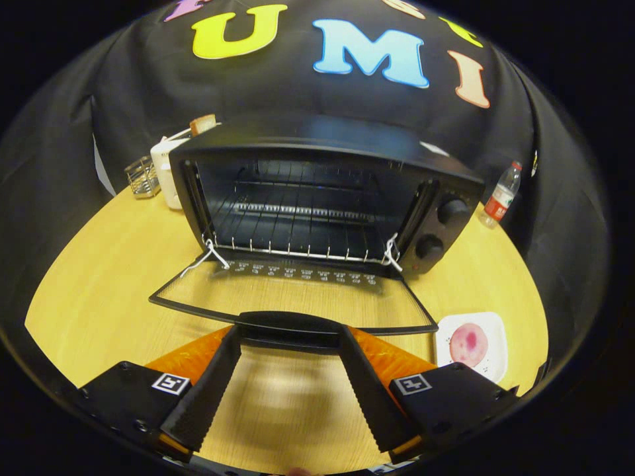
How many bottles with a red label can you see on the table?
One
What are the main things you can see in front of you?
Toaster oven, bottle, white plate, wire holder, colourful letters
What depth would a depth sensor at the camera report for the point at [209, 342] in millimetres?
102 mm
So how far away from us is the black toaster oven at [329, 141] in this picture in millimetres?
191 mm
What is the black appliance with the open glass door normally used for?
It is used for toasting, baking or heating food.
